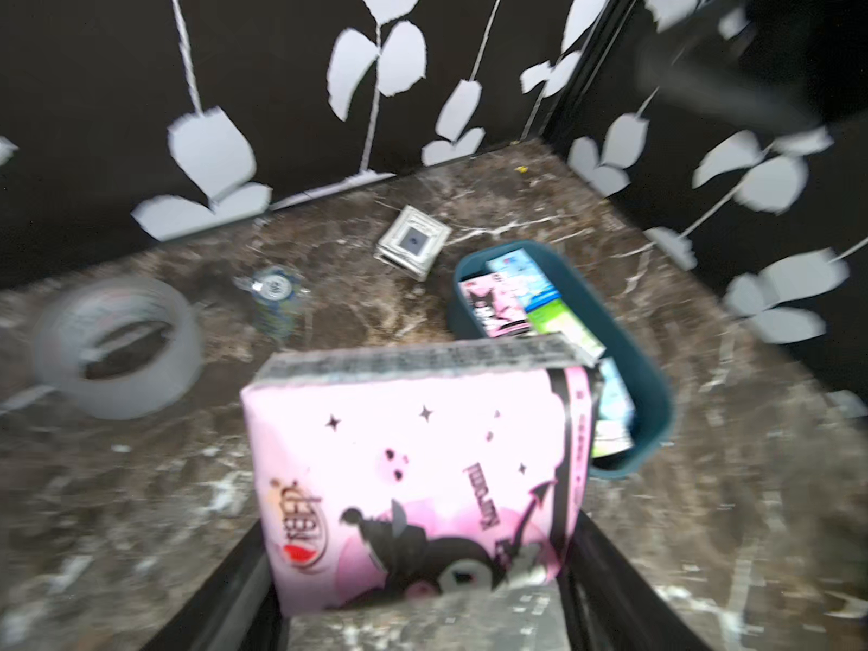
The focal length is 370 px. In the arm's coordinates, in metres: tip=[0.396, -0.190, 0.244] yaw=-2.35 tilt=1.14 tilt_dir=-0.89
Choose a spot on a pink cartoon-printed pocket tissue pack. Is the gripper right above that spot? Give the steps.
Pink cartoon-printed pocket tissue pack: at (417, 479)
Going straight down, the gripper lands at: (434, 522)
Gap right in the image ≈ -0.012 m
Gap up in the image ≈ 0.001 m
Image right, in the arm's axes = (cos(yaw), sin(yaw)) = (cos(-2.35), sin(-2.35)) = (-0.703, -0.711)
Image up, in the arm's axes = (-sin(yaw), cos(yaw)) = (0.711, -0.703)
Move = gap right * image right + gap up * image up = -0.012 * (-0.703, -0.711) + 0.001 * (0.711, -0.703) = (0.009, 0.008) m
Goal = tip + move = (0.396, -0.190) + (0.009, 0.008) = (0.405, -0.182) m
Distance to move = sqrt(0.009^2 + 0.008^2) = 0.012 m
Lined up (within 0.02 m)? 0.012 < 0.02, so yes
